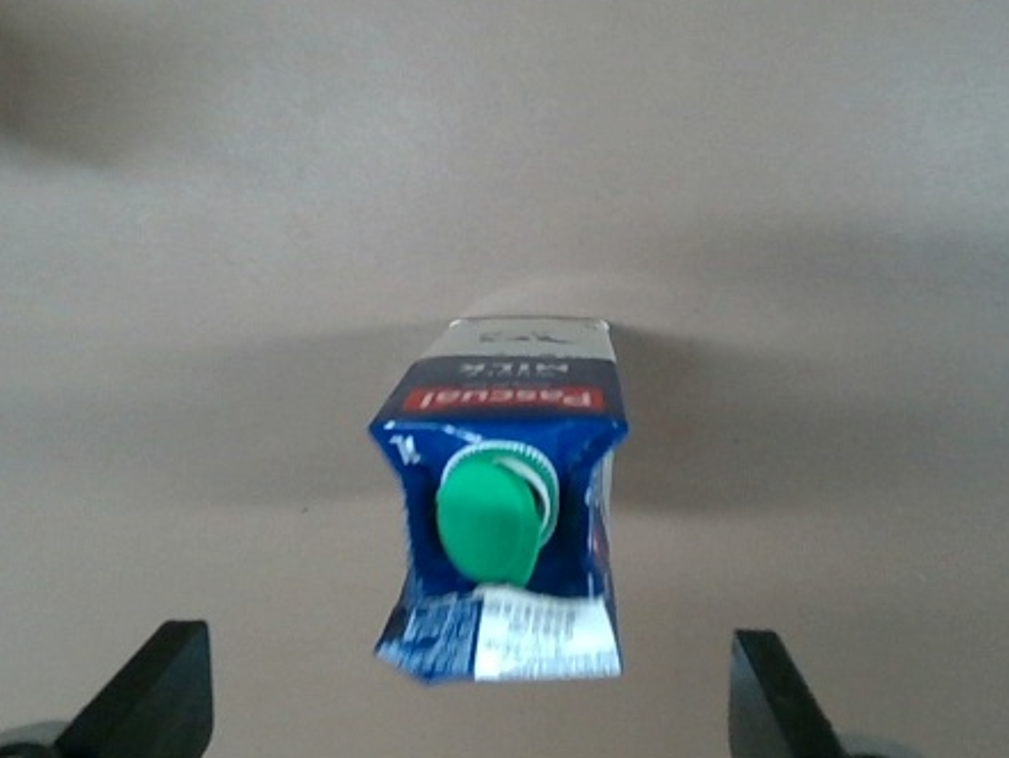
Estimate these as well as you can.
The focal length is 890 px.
Operator: Tell me how wide the green cap is.
Robot: Approx. 31 mm.
Operator: Give the depth of the green cap relative to the camera.
Robot: Approx. 227 mm.
